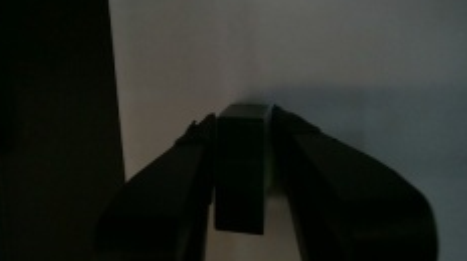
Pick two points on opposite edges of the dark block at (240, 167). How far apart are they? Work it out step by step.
Real span ≈ 1.9 cm
Edges: (217, 166), (265, 170)
Apparent span = sqrt((265 - 217)^2 + (170 - 166)^2) = 48 px
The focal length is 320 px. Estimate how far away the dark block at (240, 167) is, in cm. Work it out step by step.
Depth = focal length * real span / apparent span = 320 * 1.9 / 48 = 12.7 cm
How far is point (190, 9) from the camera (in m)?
0.167
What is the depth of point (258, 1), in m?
0.159
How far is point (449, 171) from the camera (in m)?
0.144
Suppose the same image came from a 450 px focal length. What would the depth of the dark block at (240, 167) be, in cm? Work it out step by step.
Depth = focal length * real span / apparent span = 450 * 1.9 / 48 = 17.8 cm
